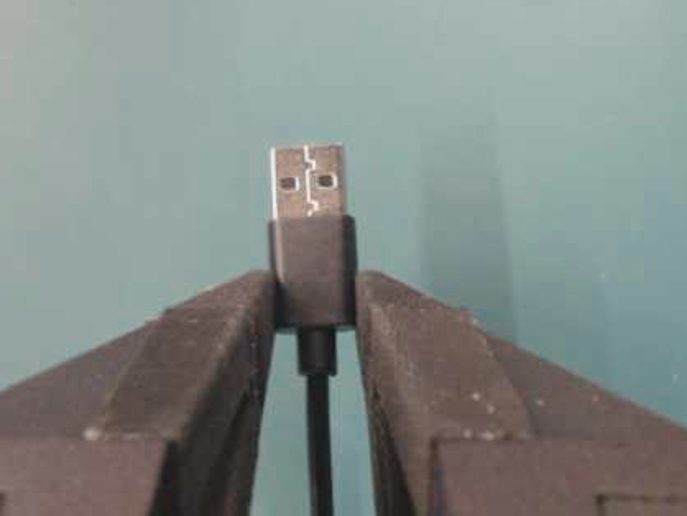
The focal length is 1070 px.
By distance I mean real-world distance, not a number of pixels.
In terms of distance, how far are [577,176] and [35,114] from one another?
113 mm

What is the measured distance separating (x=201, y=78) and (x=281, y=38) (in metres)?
0.02

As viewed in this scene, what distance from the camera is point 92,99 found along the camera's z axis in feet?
0.74

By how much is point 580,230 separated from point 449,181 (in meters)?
0.03

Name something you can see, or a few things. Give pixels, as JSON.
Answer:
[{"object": "USB cable plug", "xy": [309, 217]}]

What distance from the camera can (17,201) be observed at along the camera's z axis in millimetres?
219

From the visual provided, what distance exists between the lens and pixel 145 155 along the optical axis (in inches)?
8.64

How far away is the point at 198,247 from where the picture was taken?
21.2 cm

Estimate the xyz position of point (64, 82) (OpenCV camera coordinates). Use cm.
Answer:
(-5.9, -3.7, 22.7)

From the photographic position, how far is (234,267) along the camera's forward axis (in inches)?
8.25

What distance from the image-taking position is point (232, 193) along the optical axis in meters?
0.21

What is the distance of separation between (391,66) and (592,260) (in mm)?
57

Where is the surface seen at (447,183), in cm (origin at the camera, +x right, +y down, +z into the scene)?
(2.0, -1.5, 21.1)

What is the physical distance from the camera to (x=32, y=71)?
0.751ft

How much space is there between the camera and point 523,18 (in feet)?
0.73
